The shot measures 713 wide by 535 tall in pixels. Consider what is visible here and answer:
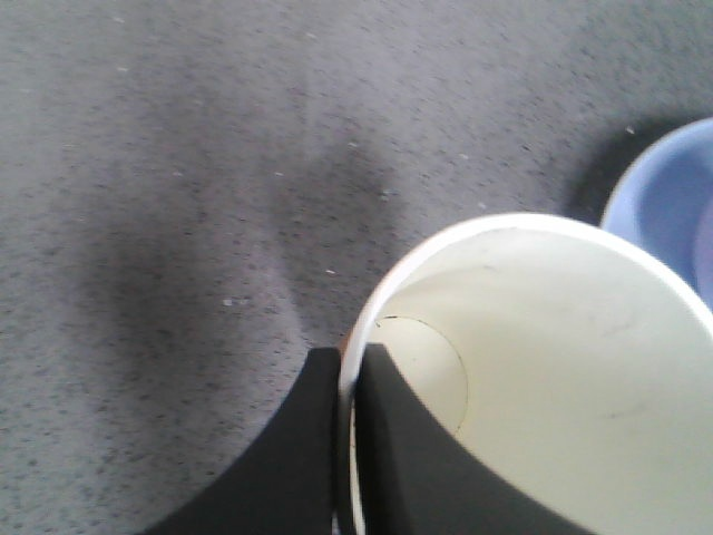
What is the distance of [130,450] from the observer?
27.0 centimetres

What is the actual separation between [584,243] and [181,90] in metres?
0.271

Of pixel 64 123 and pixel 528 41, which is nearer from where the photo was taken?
pixel 64 123

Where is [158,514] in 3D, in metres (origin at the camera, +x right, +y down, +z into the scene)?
(-0.086, 0.126, 0.263)

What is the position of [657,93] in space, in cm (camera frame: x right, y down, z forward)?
(20.3, -9.9, 35.7)

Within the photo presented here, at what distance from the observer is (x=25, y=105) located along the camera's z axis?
319 mm

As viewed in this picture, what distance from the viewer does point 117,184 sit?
0.309 m

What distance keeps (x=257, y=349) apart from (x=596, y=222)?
0.209m

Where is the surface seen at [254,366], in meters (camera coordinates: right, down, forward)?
(-0.045, 0.062, 0.286)

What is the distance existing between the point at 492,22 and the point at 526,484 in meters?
0.301

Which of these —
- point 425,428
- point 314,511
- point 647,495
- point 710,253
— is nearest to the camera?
point 314,511

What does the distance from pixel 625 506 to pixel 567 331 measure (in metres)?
0.043

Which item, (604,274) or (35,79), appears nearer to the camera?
(604,274)

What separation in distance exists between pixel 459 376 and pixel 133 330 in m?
0.174

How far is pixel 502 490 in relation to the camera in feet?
0.223

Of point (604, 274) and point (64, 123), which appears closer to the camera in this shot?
point (604, 274)

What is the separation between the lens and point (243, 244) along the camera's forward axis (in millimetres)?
305

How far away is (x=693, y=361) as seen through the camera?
12.4cm

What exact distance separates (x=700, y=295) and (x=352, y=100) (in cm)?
22.1

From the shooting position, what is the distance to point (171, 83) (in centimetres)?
33.1

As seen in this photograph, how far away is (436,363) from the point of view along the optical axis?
0.650 feet

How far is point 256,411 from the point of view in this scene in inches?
11.01

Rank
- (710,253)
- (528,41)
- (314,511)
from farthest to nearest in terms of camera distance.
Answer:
(528,41) > (710,253) > (314,511)
